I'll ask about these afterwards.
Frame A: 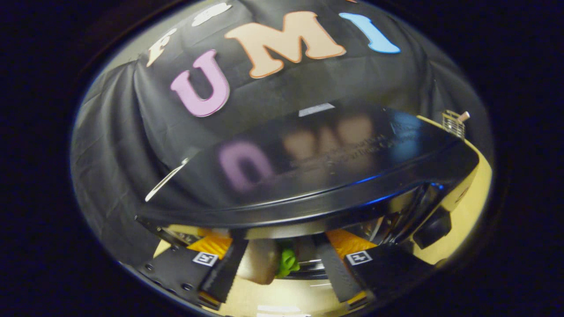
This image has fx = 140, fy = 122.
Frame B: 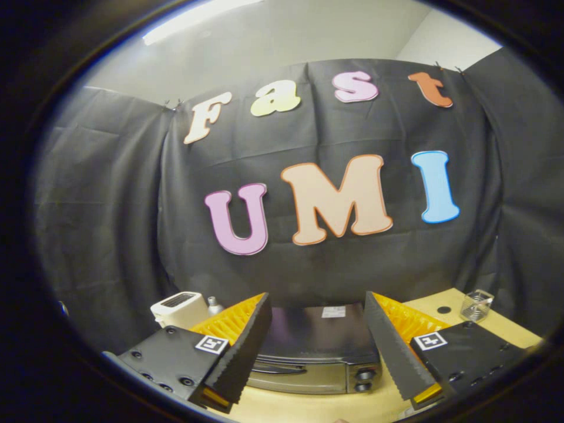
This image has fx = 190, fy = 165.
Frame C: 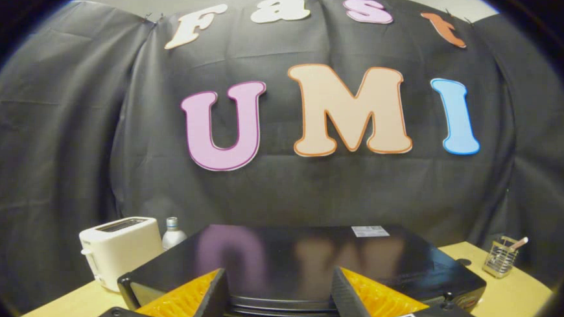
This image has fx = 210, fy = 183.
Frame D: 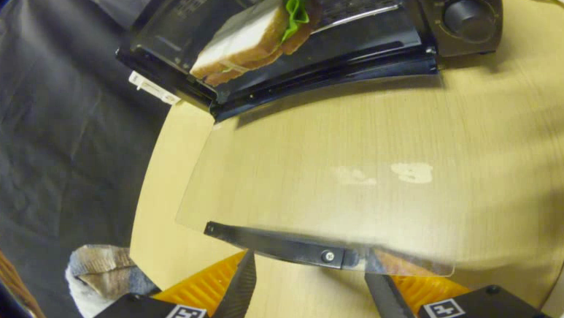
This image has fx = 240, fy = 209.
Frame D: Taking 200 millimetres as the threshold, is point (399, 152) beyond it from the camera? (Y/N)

N

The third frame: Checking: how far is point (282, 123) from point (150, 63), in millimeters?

693 millimetres

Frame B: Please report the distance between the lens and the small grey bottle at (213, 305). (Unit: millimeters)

529 millimetres

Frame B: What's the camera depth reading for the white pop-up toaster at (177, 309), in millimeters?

482 millimetres

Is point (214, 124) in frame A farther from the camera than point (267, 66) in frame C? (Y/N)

N

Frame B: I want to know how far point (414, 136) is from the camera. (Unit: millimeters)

553 millimetres

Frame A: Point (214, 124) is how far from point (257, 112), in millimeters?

203 millimetres

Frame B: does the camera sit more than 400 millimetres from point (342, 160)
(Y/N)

Y

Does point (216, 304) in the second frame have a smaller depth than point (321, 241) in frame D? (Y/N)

N

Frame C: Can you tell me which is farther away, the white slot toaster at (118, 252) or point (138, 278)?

the white slot toaster at (118, 252)

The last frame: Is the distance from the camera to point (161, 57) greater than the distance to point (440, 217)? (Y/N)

Y

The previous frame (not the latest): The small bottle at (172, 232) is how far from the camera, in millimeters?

390 millimetres

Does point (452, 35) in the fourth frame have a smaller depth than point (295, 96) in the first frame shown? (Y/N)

Y

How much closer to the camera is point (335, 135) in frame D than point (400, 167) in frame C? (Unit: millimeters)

343 millimetres

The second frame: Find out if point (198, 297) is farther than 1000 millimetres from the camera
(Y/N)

N

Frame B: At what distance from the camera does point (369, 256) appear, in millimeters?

603 millimetres

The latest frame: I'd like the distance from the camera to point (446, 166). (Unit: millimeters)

136 millimetres

